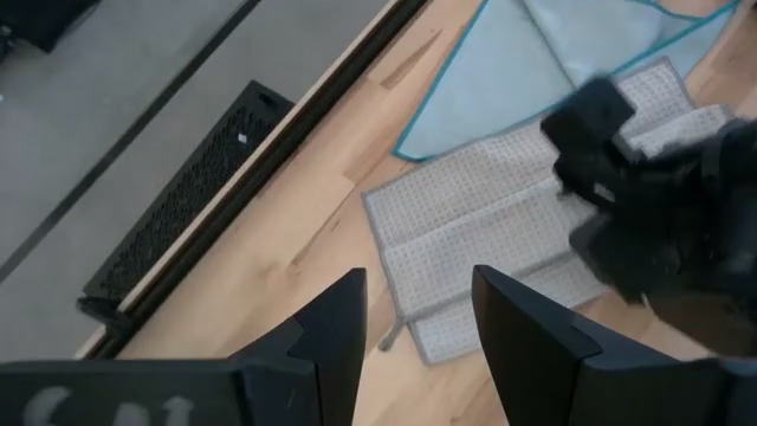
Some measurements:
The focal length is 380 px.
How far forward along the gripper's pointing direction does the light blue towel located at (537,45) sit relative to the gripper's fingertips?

~38.3 centimetres

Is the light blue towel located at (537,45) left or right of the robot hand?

right

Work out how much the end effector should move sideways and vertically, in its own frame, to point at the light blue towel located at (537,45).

16.7 centimetres right; 9.1 centimetres up

